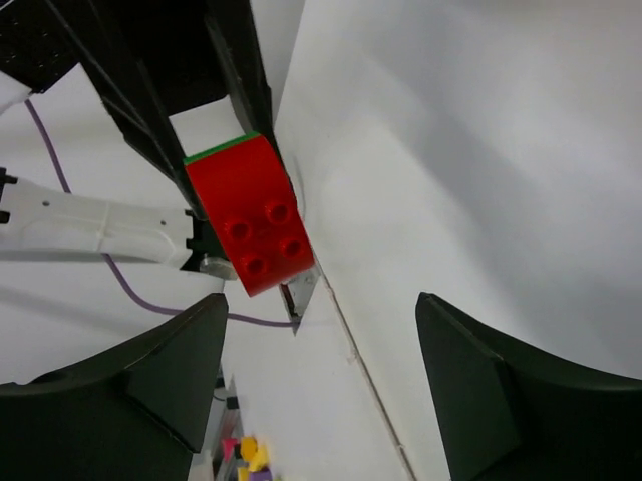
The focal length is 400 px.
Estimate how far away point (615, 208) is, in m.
0.202
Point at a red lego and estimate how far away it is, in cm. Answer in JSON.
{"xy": [251, 215], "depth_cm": 14.6}
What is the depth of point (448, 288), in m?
0.310
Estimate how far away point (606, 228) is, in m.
0.205
